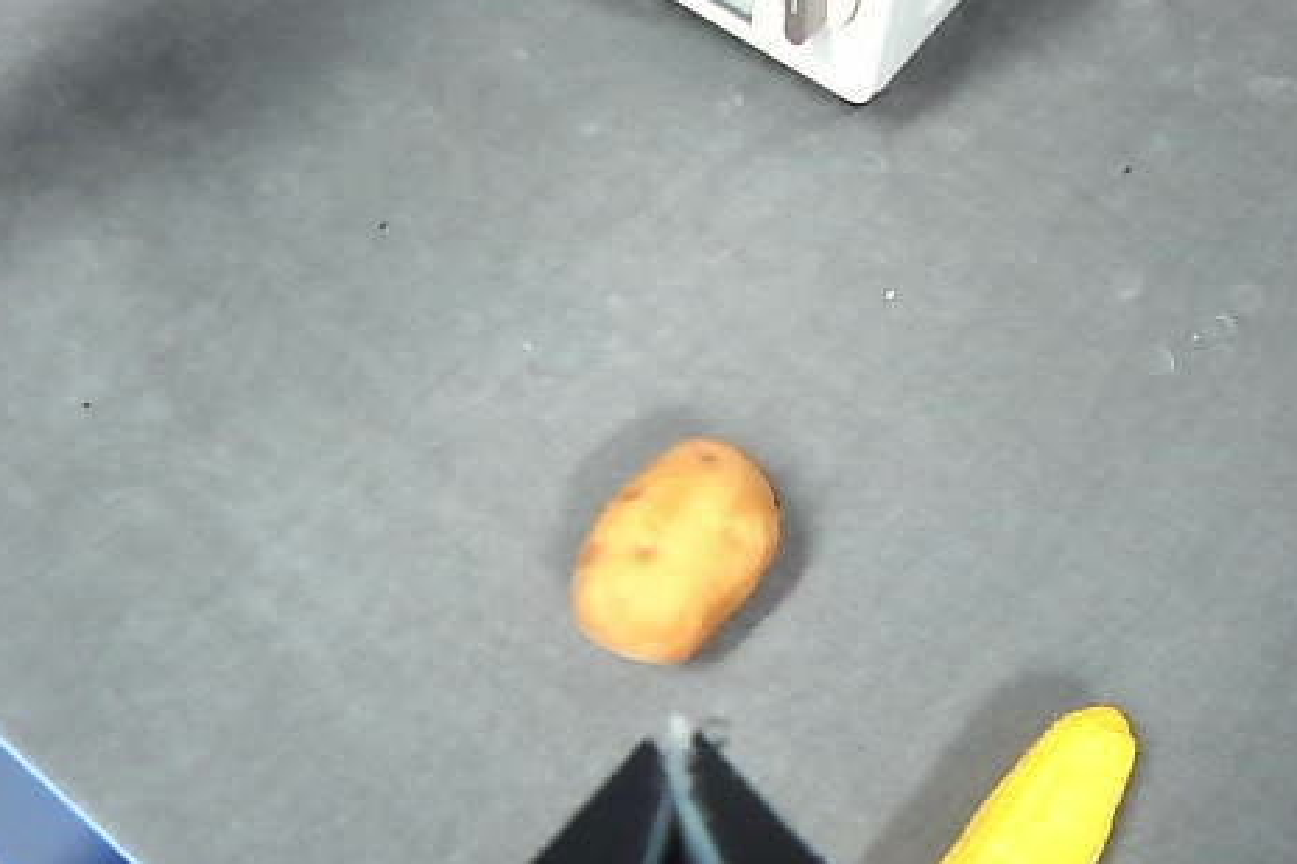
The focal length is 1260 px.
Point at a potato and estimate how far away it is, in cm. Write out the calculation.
Location: (677, 546)
Edge pixels: (591, 638), (759, 470)
Size in pixels = √((759 − 591)² + (638 − 470)²) = 238 px
Real size ≈ 8.8 cm
Distance = focal length × real size ÷ size in pixels = 1260 × 8.8 ÷ 238 = 46.6 cm
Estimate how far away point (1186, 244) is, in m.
0.569
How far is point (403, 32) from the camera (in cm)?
60.0
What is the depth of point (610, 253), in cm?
55.6
